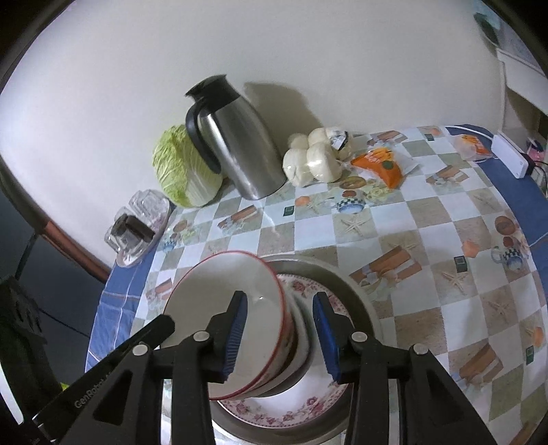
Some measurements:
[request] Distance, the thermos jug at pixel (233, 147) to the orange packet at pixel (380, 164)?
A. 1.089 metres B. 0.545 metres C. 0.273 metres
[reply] C
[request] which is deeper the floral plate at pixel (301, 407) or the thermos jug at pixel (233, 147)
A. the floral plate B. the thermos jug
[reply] B
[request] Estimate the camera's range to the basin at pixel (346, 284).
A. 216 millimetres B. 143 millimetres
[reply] A
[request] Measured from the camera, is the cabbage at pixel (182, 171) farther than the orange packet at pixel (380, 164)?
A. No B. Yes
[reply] B
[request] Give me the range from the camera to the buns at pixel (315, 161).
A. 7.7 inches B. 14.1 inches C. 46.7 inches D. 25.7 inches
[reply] B
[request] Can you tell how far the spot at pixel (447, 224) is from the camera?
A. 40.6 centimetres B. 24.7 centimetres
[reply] B
